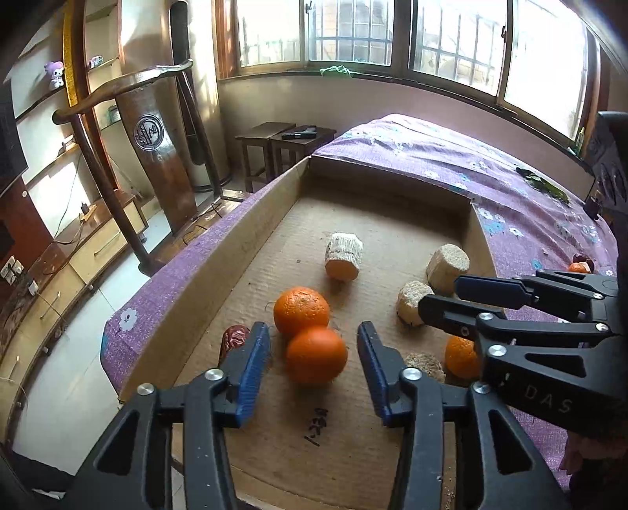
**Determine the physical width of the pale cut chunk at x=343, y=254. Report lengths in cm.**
2.7 centimeters.

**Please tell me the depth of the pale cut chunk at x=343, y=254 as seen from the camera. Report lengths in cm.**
17.1 centimeters.

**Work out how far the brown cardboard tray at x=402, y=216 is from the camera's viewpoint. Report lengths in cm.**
25.2 centimeters.

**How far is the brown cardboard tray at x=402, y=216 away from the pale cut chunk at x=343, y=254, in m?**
0.121 meters.

